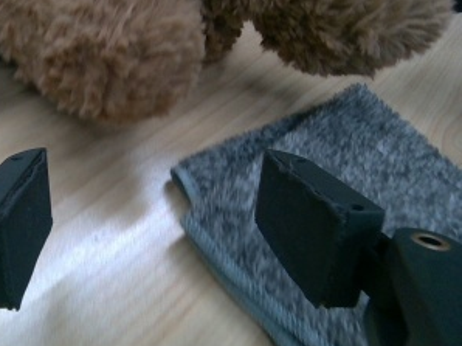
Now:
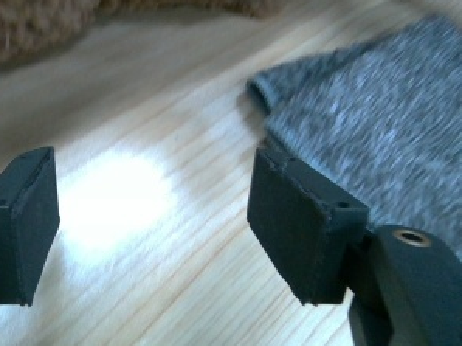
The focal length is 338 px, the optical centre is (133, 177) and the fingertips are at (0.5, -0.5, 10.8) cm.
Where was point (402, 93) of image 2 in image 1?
[330, 169]
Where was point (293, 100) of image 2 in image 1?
[209, 194]
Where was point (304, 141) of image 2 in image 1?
[219, 241]
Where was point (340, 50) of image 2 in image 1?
[268, 126]
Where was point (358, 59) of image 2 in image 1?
[280, 141]
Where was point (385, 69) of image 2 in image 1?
[309, 146]
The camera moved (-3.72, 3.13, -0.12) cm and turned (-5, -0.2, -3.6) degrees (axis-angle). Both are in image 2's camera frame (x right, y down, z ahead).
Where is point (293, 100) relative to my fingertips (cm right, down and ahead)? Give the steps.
Same point in image 1: (209, 194)
Lens distortion: small
Corrected for the turn = (209, 194) rotated by (5, 0.2, 3.6) degrees = (210, 169)
Shift in x = 210 - 293 = -83 px
Pixels from centre = 210 - 133 = 77 px
Depth = (focal length × move right - pixels from centre × move ahead) / shift = (338 × (-3.72) - 77 × (-0.12)) / (-83) = (-1257.36 - (-9.24)) / (-83) = -1248.12 / (-83) = 15.0 cm
Right of the camera = (x - centre x) × depth / focal length = (293 - 133) × 15.0 / 338 = 7.1 cm
Down from the camera = (y - centre y) × depth / focal length = (100 - 177) × 15.0 / 338 = -3.4 cm
From the fingertips = (right, down, depth) - fingertips = (7.1, -3.4, 15.0) - (0.5, -0.5, 10.8) = (6.6, -2.9, 4.2) cm
Between the fingers? no
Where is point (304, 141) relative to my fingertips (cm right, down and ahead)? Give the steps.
Same point in image 1: (219, 241)
Lens distortion: small
Corrected for the turn = (219, 241) rotated by (5, 0.2, 3.6) degrees = (216, 216)
Shift in x = 216 - 304 = -88 px
Pixels from centre = 216 - 133 = 83 px
Depth = (focal length × move right - pixels from centre × move ahead) / shift = (338 × (-3.72) - 83 × (-0.12)) / (-88) = (-1257.36 - (-9.96)) / (-88) = -1247.4 / (-88) = 14.2 cm
Right of the camera = (x - centre x) × depth / focal length = (304 - 133) × 14.2 / 338 = 7.2 cm
Down from the camera = (y - centre y) × depth / focal length = (141 - 177) × 14.2 / 338 = -1.5 cm
From the fingertips = (right, down, depth) - fingertips = (7.2, -1.5, 14.2) - (0.5, -0.5, 10.8) = (6.7, -1.0, 3.4) cm
Between the fingers? no
